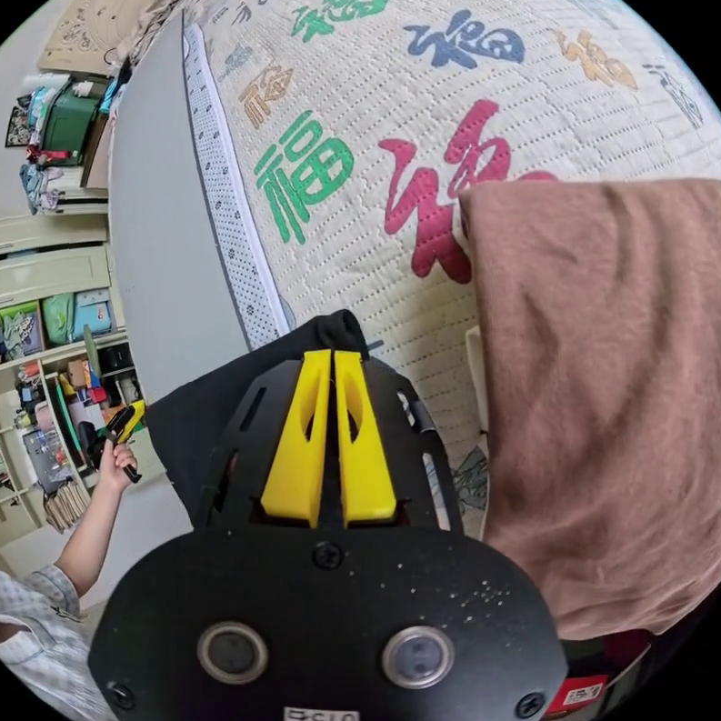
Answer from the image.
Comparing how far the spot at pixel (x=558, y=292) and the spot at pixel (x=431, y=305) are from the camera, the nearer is the spot at pixel (x=558, y=292).
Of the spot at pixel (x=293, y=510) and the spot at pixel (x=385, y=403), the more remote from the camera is the spot at pixel (x=385, y=403).
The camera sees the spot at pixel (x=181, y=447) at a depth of 37.3 cm.
